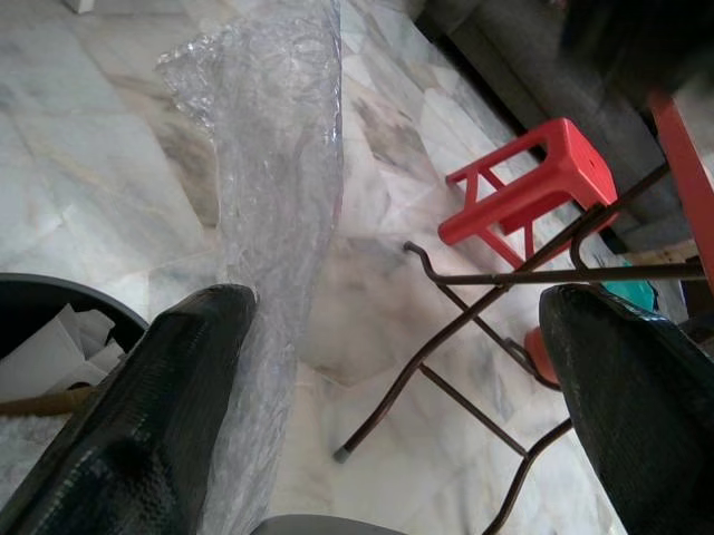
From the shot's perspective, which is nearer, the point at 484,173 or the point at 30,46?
the point at 30,46

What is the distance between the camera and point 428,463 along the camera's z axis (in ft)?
3.370

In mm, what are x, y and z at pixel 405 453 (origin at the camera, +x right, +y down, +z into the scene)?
(104, 411, 991)

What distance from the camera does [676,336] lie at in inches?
2.76

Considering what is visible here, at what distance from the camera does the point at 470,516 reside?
1.043m

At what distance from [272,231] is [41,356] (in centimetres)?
44.5

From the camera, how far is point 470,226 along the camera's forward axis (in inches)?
50.82

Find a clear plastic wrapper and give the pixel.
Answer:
(273, 212)

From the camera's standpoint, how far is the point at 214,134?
134mm

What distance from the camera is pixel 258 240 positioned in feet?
0.382

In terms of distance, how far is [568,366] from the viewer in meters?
0.090

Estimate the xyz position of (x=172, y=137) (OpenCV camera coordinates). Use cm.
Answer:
(-39.2, -27.1, 95.4)

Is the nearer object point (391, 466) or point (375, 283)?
point (391, 466)

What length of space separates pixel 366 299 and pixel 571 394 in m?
1.024

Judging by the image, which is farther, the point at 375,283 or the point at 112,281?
the point at 375,283

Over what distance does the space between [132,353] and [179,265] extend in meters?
0.830

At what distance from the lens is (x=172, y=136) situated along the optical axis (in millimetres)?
956

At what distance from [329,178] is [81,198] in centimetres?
82.6
